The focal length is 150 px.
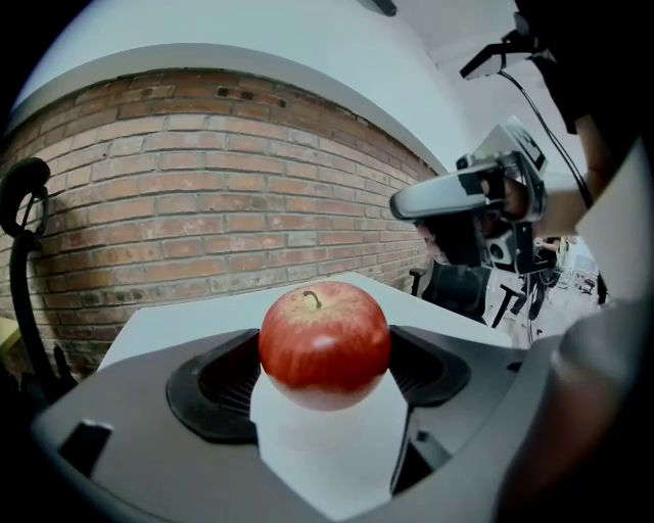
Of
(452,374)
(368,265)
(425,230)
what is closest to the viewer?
(452,374)

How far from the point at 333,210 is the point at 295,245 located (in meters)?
0.193

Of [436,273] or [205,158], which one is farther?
[436,273]

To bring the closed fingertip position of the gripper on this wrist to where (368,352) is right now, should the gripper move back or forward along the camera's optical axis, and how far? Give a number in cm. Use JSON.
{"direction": "back", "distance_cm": 5.2}

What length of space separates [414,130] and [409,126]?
0.171 feet

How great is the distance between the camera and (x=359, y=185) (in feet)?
1.957

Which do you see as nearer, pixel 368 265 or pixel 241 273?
pixel 241 273

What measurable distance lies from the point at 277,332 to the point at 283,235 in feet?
1.430

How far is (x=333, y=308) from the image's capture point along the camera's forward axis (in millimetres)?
68

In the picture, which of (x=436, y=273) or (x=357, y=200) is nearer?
(x=357, y=200)

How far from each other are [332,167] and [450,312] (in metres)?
0.601

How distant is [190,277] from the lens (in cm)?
33.6

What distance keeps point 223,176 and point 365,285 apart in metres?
0.555

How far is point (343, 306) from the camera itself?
0.070 m

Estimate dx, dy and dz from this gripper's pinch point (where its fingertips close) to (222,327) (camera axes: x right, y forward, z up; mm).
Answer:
(-237, 174, -95)

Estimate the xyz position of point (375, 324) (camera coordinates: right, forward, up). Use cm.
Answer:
(2.3, 6.7, -3.0)

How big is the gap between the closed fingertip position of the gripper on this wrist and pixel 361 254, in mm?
599

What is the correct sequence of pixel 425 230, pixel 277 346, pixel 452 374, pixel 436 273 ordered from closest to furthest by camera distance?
pixel 452 374 → pixel 277 346 → pixel 425 230 → pixel 436 273

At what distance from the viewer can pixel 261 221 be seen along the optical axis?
0.422m

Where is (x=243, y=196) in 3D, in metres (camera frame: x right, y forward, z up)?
(-0.229, 0.379, 0.175)

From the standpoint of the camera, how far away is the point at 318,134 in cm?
44.9

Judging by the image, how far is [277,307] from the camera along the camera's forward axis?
74 millimetres

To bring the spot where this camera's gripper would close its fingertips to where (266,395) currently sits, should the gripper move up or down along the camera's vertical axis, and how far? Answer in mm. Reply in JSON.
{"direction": "down", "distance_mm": 135}

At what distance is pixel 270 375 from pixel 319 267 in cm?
51.1

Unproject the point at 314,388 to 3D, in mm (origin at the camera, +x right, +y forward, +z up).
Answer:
(-5, 53, -54)

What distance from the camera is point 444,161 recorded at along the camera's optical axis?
2.642 feet

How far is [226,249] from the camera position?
382 mm
